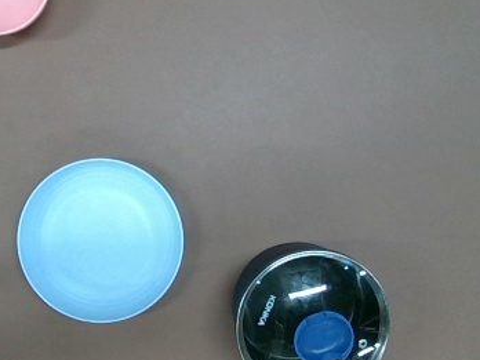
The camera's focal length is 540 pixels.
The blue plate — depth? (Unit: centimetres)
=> Around 66.2 cm.
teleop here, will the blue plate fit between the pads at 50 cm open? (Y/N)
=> Y.
